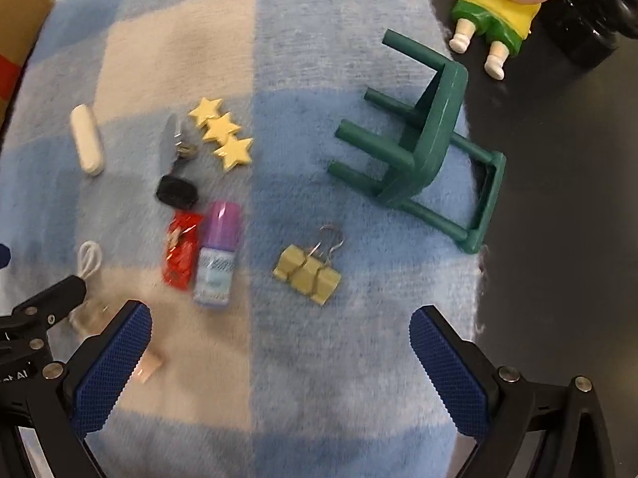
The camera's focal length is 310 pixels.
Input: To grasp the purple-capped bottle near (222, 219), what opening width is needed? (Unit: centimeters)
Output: 1.8cm.
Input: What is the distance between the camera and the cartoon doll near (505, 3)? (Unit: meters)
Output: 0.136m.
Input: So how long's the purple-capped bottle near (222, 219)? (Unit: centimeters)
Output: 5.6cm.
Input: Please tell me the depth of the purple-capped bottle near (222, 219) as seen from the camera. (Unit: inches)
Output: 6.4in.
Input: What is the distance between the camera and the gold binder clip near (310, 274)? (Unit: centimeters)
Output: 15.9cm.
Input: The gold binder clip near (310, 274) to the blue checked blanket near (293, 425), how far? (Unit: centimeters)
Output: 9.5cm.
